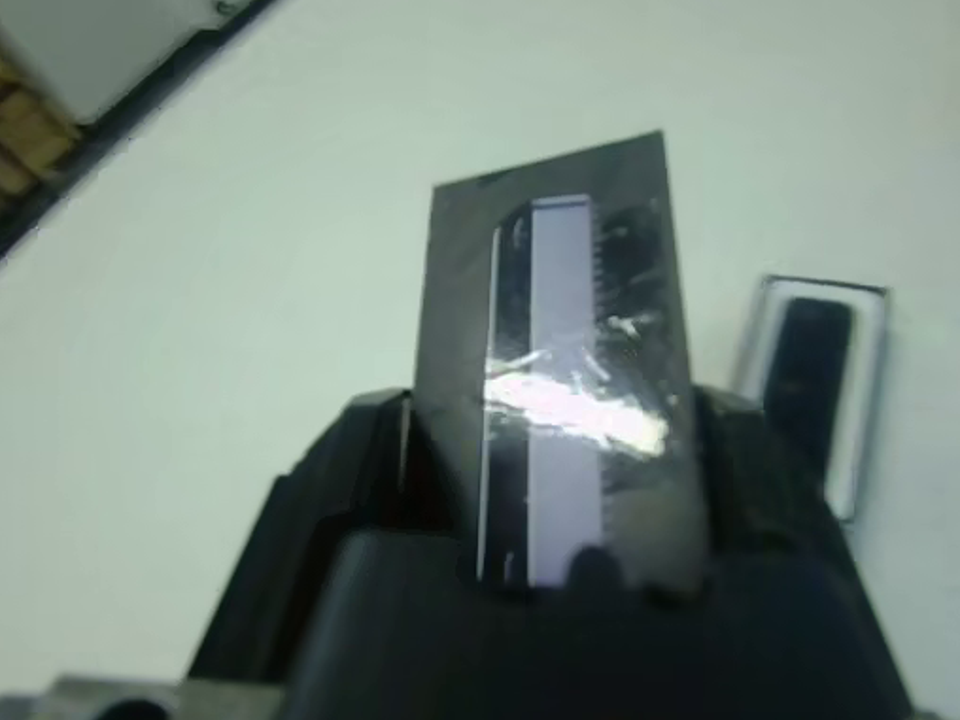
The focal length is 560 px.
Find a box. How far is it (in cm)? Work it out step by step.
Location: (554, 407)
Opposite edges: (414, 395), (687, 363)
Size in pixels = sqrt((687 - 414)**2 + (395 - 363)**2) = 275 px
Real size ~ 5.0 cm
Depth = focal length * real size / size in pixels = 560 * 5.0 / 275 = 10.2 cm
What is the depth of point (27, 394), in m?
0.349
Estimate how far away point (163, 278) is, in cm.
37.8
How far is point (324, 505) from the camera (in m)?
0.076
